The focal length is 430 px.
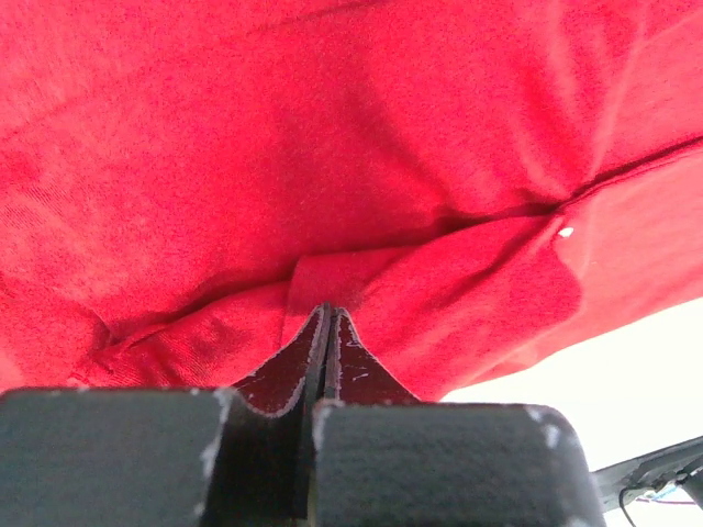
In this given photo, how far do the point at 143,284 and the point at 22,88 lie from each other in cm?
6.2

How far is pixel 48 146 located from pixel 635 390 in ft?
1.30

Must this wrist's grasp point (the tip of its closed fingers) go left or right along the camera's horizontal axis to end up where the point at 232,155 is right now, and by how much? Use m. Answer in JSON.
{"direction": "left", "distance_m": 0.028}

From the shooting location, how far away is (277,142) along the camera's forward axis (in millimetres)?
127

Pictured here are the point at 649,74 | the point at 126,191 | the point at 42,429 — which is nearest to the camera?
the point at 42,429

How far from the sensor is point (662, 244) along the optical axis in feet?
0.71

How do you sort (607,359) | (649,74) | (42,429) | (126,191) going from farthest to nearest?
(607,359)
(649,74)
(126,191)
(42,429)

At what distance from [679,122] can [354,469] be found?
210mm

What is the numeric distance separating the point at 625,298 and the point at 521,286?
11.5cm

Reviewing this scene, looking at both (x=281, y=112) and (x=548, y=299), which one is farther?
(x=548, y=299)

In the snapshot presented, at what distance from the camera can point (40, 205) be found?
116mm

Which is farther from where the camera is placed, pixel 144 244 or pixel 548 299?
pixel 548 299

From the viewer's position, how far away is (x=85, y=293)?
0.14 meters

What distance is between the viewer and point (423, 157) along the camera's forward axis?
0.14 m

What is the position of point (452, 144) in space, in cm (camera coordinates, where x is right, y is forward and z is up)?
(3.4, 14.1, 4.0)

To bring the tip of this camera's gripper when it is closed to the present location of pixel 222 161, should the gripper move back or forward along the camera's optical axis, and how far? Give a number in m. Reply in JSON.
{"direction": "back", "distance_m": 0.024}

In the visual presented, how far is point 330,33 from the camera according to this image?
11.3 centimetres

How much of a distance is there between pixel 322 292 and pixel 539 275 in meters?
0.08

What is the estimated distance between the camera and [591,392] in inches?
12.24

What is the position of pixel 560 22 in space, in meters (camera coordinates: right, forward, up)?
(0.063, 0.126, 0.072)

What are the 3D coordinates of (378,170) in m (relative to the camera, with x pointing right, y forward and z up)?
(0.009, 0.143, 0.032)

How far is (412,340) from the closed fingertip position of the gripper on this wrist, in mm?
36

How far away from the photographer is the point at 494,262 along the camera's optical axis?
164 mm

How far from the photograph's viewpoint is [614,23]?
0.13 meters

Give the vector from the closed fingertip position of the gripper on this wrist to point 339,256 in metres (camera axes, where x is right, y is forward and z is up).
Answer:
(0.002, 0.010, 0.021)

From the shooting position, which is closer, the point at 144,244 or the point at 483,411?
the point at 483,411

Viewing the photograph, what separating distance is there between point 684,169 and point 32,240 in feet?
0.82
